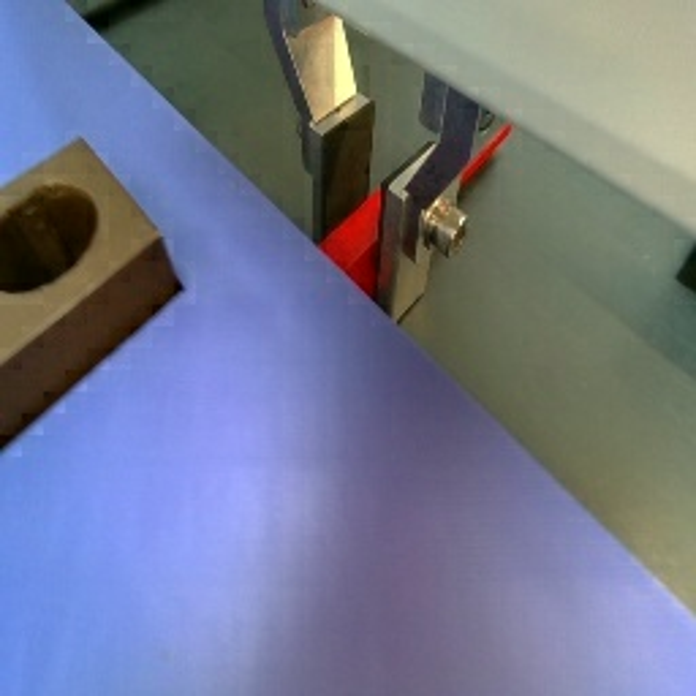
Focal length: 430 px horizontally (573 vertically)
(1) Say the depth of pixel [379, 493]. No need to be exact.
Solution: 0.06 meters
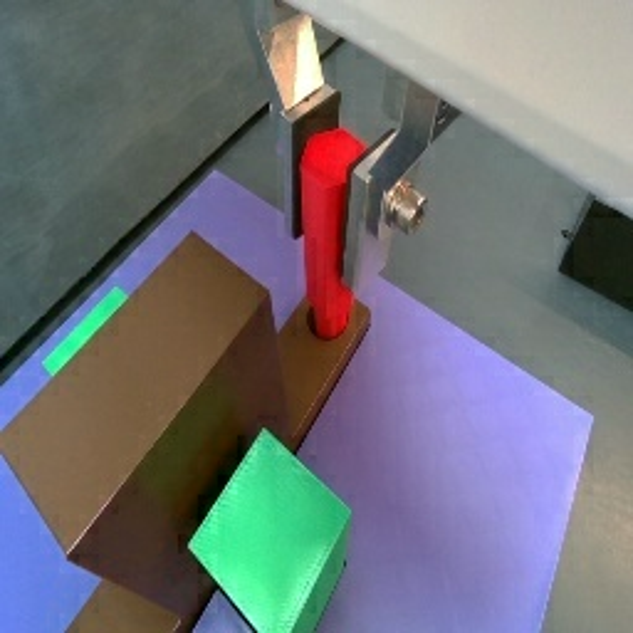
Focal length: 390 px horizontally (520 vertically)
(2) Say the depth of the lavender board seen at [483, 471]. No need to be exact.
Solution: 0.16 meters
